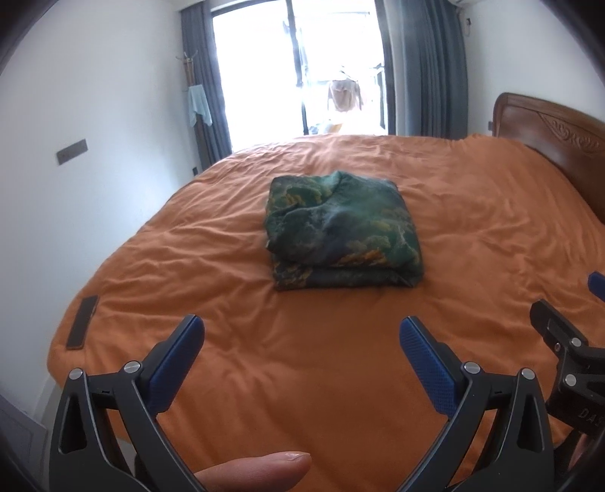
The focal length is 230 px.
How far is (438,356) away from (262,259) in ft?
1.218

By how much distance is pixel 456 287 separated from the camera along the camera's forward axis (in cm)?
30.4

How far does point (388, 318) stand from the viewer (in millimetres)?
283

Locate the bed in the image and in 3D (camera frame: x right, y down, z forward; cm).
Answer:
(265,360), at (-4.1, 12.7, 25.8)

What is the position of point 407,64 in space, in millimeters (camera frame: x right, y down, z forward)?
(1024, -1796, 1519)

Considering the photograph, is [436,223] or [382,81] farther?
[382,81]

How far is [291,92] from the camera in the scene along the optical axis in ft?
6.967

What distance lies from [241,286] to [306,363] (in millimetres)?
174

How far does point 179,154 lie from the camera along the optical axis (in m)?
1.987

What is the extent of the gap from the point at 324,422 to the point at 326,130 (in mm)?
2805

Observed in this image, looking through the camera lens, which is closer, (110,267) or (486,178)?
(110,267)

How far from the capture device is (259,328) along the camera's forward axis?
0.299m

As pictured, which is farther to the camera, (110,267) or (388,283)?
(110,267)

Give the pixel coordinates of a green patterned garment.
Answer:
(342,230)

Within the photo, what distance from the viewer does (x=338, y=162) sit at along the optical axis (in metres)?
0.889

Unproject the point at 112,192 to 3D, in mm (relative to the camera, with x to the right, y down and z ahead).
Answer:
(-1360, -441, 1265)

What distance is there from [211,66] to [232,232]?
2.436 meters

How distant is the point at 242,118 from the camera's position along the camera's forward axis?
2.351 metres

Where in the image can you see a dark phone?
(83,321)

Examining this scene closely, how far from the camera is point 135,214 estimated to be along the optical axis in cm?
151.9
